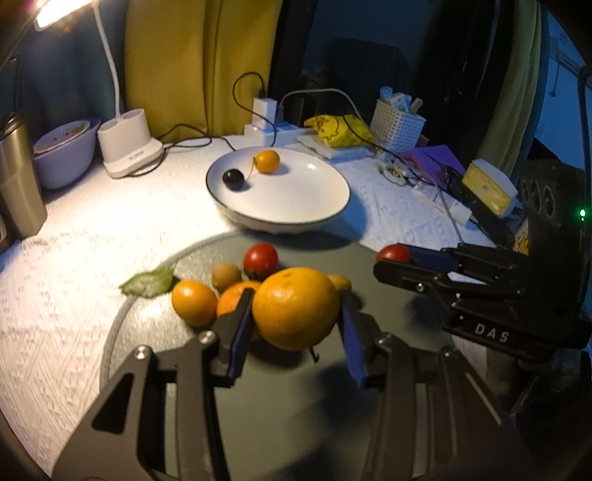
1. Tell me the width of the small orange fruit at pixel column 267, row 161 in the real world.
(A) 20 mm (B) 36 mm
B
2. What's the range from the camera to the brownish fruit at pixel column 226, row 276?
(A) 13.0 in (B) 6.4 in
B
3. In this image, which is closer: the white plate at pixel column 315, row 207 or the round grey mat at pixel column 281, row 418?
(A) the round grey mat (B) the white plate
A
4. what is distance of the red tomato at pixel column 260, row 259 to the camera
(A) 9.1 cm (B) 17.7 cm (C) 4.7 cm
B
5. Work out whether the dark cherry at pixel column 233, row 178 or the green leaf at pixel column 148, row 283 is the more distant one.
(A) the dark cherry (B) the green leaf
A
